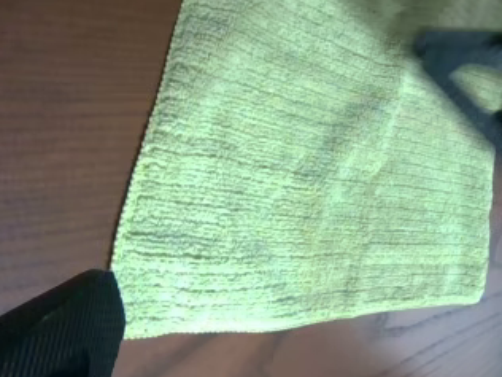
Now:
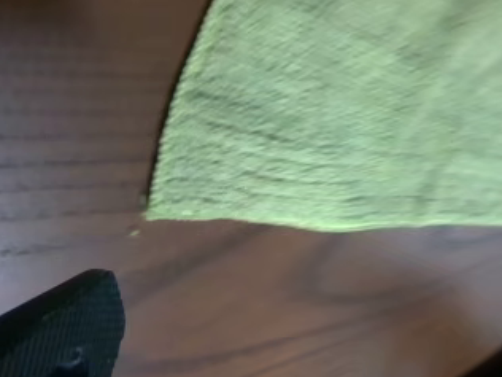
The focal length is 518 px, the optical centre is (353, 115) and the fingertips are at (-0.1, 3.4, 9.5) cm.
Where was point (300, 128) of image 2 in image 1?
[221, 245]
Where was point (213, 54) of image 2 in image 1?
[142, 201]
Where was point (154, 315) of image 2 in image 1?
out of view
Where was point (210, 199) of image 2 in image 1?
[156, 317]
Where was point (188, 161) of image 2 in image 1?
[133, 288]
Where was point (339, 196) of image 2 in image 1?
[267, 298]
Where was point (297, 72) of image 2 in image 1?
[210, 203]
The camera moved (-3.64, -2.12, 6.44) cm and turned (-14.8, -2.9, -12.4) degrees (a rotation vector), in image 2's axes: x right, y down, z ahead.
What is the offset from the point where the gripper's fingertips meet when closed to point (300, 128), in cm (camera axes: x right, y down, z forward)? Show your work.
In image 1: (221, 245)
Lens distortion: small
Without the rotation = (221, 245) rotated by (14.8, 2.9, 12.4) degrees = (242, 82)
Disparity in x = 242 − 300 = -58 px
Pixels from centre = 242 − 353 = -111 px
Depth = (focal length × move right − pixels from centre × move ahead) / disparity = (518 × (-3.64) − (-111) × 6.44) / (-58) = (-1885.52 − (-714.84)) / (-58) = -1170.68 / (-58) = 20.2 cm
Right of the camera = (x − centre x) × depth / focal length = (300 − 353) × 20.2 / 518 = -2.1 cm
Down from the camera = (y − centre y) × depth / focal length = (128 − 115) × 20.2 / 518 = 0.5 cm
From the fingertips = (right, down, depth) − fingertips = (-2.1, 0.5, 20.2) − (-0.1, 3.4, 9.5) = (-2.0, -2.9, 10.7) cm
Between the fingers? no
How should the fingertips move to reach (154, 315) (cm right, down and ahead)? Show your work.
In image 1: out of view, so can't triangulate
Depth by eye ≈ 18.8 cm
Right of the camera = (x − centre x) × depth / focal length = (154 − 353) × 18.8 / 518 = -7.2 cm
Down from the camera = (y − centre y) × depth / focal length = (315 − 115) × 18.8 / 518 = 7.3 cm
From the fingertips = (right, down, depth) − fingertips = (-7.2, 7.3, 18.8) − (-0.1, 3.4, 9.5) = (-7.1, 3.9, 9.3) cm
Between the fingers? no
